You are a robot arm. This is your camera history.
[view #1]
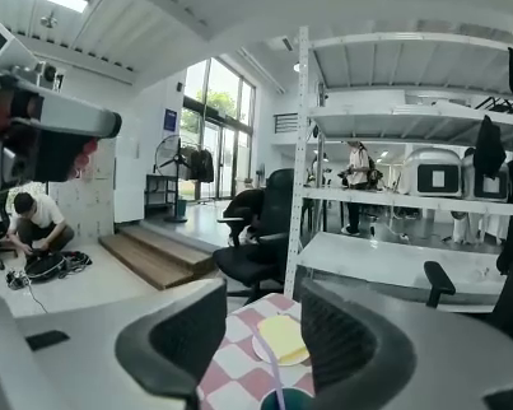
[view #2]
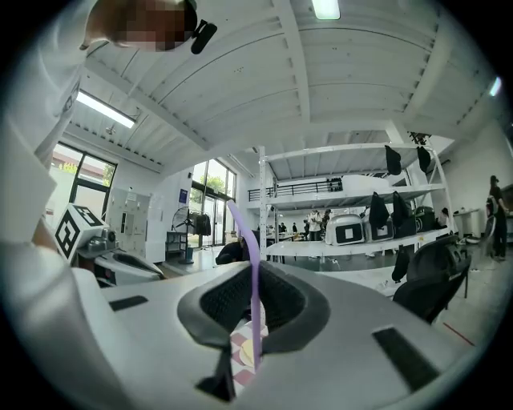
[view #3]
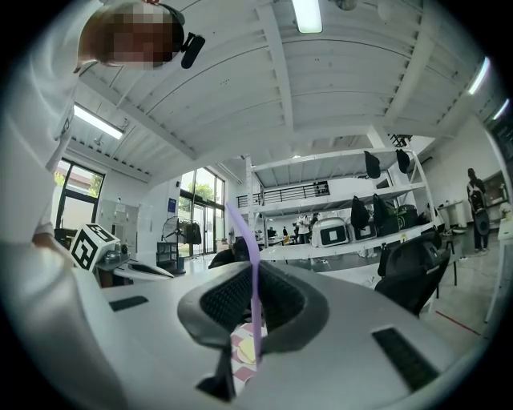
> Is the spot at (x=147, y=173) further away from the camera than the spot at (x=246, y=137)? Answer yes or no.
Yes.
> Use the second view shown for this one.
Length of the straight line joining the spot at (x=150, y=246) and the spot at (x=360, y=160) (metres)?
3.92
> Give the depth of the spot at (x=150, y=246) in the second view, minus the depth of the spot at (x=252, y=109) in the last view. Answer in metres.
0.71
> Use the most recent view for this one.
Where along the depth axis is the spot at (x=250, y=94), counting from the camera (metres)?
1.21
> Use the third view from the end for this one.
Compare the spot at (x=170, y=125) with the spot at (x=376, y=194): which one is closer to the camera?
spot at (x=376, y=194)
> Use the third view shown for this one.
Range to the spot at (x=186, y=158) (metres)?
2.25
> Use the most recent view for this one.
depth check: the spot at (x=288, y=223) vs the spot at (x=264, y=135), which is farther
spot at (x=288, y=223)
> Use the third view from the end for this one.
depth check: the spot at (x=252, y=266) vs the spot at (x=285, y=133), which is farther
spot at (x=285, y=133)
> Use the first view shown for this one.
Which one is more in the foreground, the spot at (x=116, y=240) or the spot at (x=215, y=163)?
spot at (x=116, y=240)
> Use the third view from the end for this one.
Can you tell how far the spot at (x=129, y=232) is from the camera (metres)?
2.47
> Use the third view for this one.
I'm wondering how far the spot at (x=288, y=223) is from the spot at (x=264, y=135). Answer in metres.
5.53
